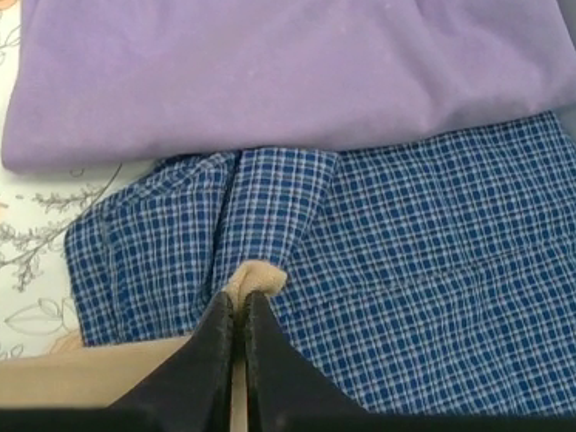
**Question:** How far from the camera would you say the spot at pixel (153, 51) is? Give it in inches. Round it.
**Answer:** 12in

**Question:** Out of the spot at pixel (541, 136) and the spot at pixel (237, 122), which one is the farther away?
**Answer:** the spot at pixel (541, 136)

**Question:** is the spot at pixel (502, 87) further away than 8in from cam
**Answer:** yes

**Question:** Quick sanity check: the spot at pixel (122, 158) more than 5.5in out from the camera?
**Answer:** yes

**Question:** depth from camera for the spot at pixel (11, 185)
Give it in inches. Round it.
**Answer:** 11in

**Question:** Roughly how far is the spot at pixel (122, 158) from the spot at pixel (502, 87) in the actual scene? Give it in inches. Round it.
**Answer:** 7in

